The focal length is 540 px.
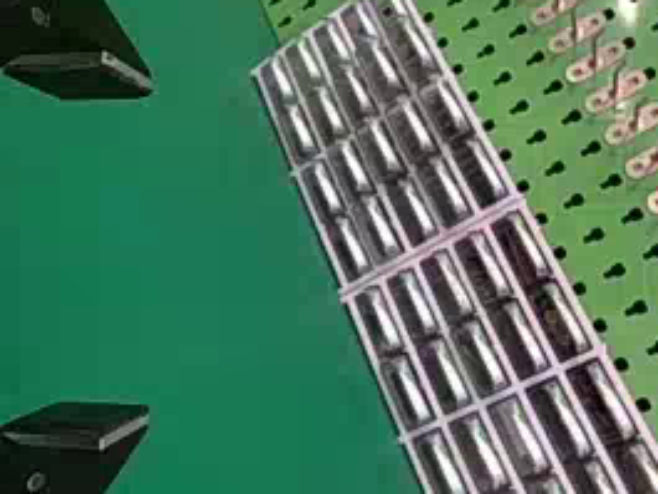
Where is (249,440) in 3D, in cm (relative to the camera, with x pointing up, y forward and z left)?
(-14.3, 40.3, 5.7)

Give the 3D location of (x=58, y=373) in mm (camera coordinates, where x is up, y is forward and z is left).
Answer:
(-71, 316, 150)

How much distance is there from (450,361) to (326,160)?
275 mm

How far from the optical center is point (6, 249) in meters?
0.329

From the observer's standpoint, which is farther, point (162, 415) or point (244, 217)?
point (244, 217)

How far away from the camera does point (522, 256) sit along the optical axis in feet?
1.684

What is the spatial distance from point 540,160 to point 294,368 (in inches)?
16.75

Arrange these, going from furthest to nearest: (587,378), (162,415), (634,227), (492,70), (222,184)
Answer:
(492,70) → (634,227) → (222,184) → (587,378) → (162,415)

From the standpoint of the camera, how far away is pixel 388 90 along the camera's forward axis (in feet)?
1.952

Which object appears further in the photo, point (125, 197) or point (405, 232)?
point (405, 232)

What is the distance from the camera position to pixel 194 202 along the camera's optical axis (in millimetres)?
492

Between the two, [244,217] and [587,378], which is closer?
[587,378]

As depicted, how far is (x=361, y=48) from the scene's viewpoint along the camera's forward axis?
2.089 feet

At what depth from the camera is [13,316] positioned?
1.024 ft

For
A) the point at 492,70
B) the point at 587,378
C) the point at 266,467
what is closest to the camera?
the point at 266,467

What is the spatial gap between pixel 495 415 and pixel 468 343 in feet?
0.242

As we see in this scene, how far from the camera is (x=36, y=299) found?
0.328 meters

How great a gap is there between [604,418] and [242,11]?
2.343 feet

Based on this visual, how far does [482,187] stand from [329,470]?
0.313 metres

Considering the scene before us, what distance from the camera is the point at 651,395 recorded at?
0.572m

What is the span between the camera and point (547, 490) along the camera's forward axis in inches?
18.61

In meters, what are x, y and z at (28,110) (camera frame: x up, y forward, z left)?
(0.095, 0.395, 0.206)

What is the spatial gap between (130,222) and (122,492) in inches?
7.52
